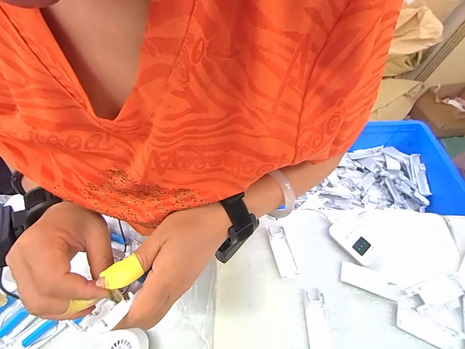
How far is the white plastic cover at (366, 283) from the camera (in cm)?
41.5
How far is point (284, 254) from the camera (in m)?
0.428
